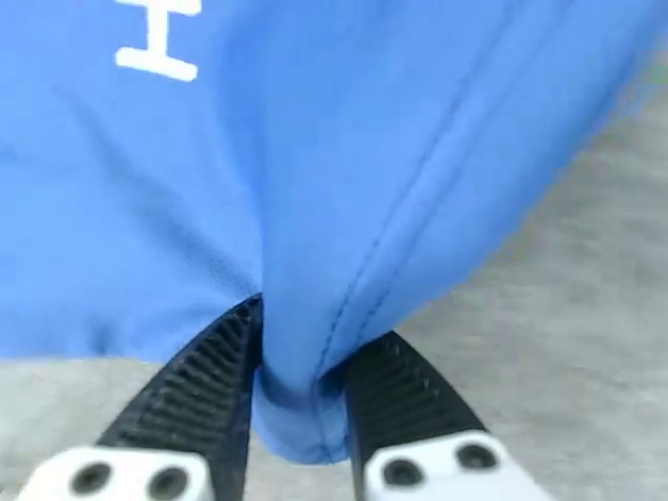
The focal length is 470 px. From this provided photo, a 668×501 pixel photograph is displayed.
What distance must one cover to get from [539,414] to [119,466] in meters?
0.161

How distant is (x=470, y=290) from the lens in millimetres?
162

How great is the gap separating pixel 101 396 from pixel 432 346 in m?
0.139

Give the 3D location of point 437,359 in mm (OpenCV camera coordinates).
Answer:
(40, 42, 175)

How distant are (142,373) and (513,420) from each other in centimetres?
14.9

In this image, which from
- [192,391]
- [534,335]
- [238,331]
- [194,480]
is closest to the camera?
[194,480]

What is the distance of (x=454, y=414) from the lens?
0.088m

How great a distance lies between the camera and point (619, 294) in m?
0.157

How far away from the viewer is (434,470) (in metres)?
0.073

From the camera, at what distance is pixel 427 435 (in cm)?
8.4

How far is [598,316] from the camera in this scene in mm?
161

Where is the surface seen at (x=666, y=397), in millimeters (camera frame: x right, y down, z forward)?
(125, 56, 175)

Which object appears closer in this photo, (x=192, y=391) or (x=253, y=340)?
(x=192, y=391)

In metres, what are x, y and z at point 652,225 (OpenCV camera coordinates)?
(0.098, -0.006, 0.144)

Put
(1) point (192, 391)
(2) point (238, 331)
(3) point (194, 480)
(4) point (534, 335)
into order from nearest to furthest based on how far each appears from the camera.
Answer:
(3) point (194, 480), (1) point (192, 391), (2) point (238, 331), (4) point (534, 335)

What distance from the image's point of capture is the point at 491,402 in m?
0.182

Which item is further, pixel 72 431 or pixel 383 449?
pixel 72 431

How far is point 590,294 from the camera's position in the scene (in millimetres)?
158

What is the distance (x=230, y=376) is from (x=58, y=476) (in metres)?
0.035

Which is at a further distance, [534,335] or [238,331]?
[534,335]

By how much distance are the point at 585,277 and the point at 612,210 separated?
0.024 m

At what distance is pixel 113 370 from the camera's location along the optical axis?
0.195m
